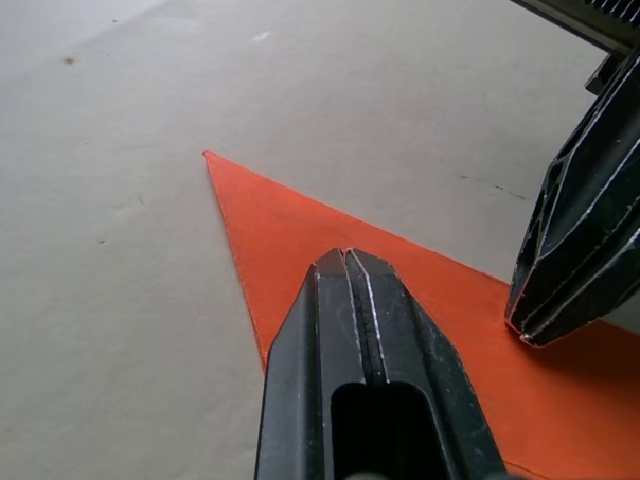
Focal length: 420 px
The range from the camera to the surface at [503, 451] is 8.3 centimeters.
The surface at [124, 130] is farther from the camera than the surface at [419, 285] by 2.7 centimeters.
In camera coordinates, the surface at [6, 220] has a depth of 11.0 centimeters.
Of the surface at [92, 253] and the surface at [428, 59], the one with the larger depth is the surface at [428, 59].
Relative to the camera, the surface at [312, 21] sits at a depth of 17.9 centimeters.
